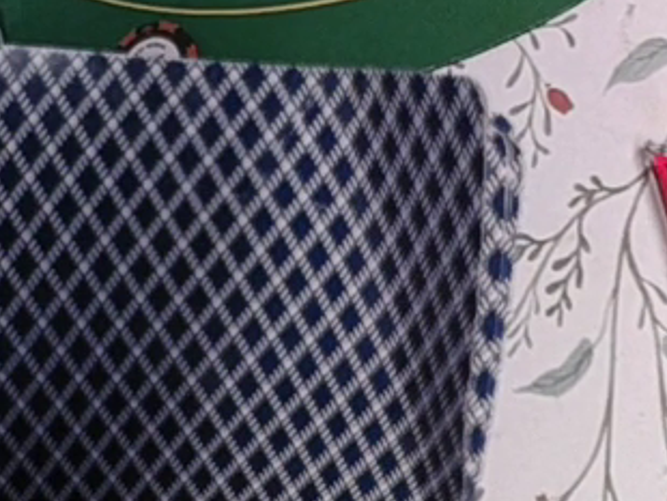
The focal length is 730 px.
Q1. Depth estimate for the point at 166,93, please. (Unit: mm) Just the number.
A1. 68

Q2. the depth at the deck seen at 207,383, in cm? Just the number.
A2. 7.1

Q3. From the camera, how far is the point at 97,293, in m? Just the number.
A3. 0.069

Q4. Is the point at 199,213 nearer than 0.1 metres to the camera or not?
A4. yes

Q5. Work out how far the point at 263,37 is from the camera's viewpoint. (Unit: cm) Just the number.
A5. 26.7

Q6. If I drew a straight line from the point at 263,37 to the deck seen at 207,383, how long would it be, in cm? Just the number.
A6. 21.8

